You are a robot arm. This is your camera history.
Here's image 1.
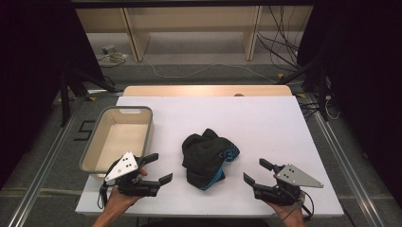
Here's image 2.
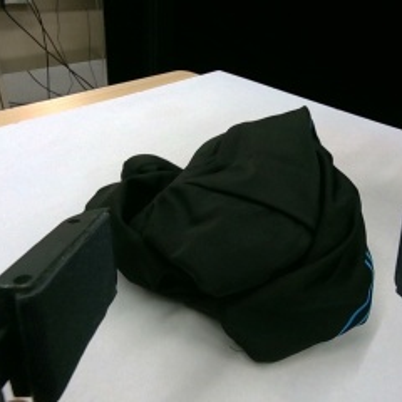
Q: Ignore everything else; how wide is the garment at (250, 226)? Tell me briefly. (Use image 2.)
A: My estimate is 14.8 cm.
